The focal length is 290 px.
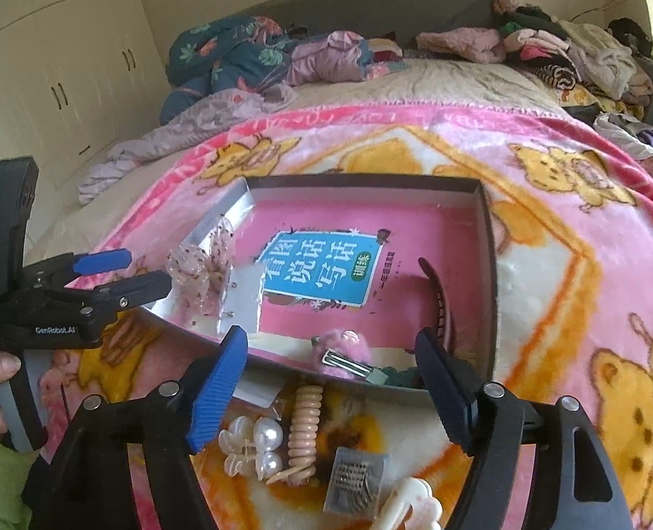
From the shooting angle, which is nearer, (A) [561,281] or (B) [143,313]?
(A) [561,281]

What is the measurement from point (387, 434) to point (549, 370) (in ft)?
0.409

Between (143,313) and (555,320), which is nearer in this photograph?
(555,320)

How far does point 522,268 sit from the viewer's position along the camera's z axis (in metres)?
0.218

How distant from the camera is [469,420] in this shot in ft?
0.213

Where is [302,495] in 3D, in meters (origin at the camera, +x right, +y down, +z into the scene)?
(-0.016, 0.151, 0.143)

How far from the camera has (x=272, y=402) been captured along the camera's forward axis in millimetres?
174

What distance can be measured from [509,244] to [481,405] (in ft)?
0.743

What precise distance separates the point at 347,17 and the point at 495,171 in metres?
1.801

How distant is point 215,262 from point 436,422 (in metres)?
0.241

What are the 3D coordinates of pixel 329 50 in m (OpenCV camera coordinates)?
(0.009, -0.891, 0.958)

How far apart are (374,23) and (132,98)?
6.874ft

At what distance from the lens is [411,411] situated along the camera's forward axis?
0.167m

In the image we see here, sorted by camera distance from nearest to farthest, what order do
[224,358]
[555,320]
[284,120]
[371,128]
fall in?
[224,358]
[555,320]
[371,128]
[284,120]

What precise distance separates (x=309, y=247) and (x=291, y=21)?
2.045m

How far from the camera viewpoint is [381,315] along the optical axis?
0.222m

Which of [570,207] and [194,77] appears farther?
[194,77]

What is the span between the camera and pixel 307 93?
949mm

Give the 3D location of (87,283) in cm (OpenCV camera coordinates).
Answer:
(-41.3, 3.4, 36.9)

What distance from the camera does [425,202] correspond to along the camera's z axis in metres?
0.302

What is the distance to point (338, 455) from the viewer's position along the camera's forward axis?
139mm

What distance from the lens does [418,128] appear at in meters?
0.475

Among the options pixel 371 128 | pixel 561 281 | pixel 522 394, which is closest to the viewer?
pixel 522 394
